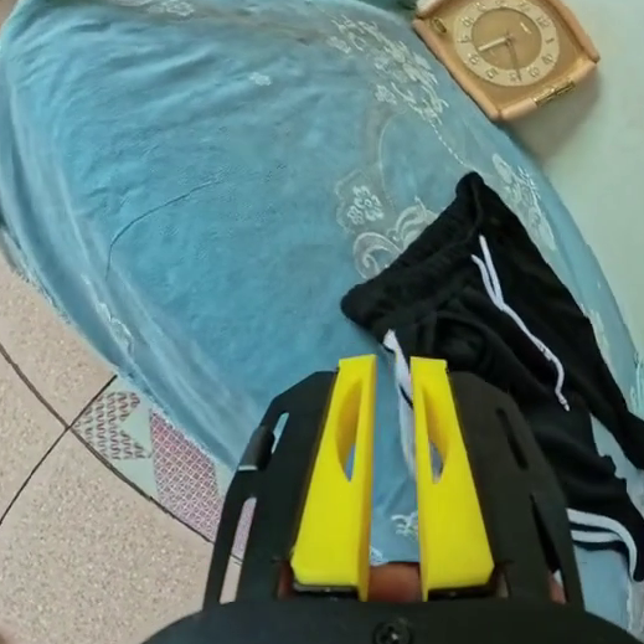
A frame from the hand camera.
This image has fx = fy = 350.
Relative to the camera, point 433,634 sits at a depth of 4 centimeters.
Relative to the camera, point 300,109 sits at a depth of 38 centimeters.
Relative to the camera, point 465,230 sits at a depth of 44 centimeters.
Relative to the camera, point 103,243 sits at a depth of 24 centimeters.
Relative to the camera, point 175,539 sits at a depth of 65 centimeters.
